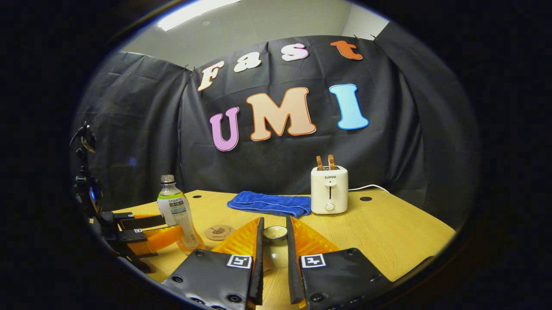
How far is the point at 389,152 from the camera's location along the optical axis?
19.70 inches

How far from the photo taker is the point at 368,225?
0.909 ft

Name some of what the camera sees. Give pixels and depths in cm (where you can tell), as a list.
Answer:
- teacup lid [274, 249]: 9.7 cm
- folded blue cloth [269, 203]: 50.2 cm
- wooden table [388, 232]
- round coaster [219, 232]: 30.7 cm
- bottle [177, 213]: 17.0 cm
- white toaster [329, 189]: 39.7 cm

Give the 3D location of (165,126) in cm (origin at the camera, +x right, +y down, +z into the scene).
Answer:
(-101.3, -33.4, 91.7)

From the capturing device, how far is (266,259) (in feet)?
0.281

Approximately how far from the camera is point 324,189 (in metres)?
0.404

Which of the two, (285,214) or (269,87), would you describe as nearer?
(285,214)

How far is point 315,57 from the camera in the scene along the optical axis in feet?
2.305

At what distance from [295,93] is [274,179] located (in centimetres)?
59.6

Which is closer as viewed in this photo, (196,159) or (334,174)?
(334,174)

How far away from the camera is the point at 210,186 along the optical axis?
0.912m

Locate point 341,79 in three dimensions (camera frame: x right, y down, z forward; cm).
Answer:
(38.7, -54.5, 63.5)

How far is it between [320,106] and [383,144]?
409 mm

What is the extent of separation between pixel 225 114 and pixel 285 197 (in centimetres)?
75.6

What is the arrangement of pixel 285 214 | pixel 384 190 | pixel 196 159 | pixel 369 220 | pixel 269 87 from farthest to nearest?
pixel 196 159, pixel 269 87, pixel 384 190, pixel 285 214, pixel 369 220

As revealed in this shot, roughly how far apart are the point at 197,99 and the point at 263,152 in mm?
899

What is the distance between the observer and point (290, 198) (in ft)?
1.803

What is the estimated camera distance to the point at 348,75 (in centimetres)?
60.9
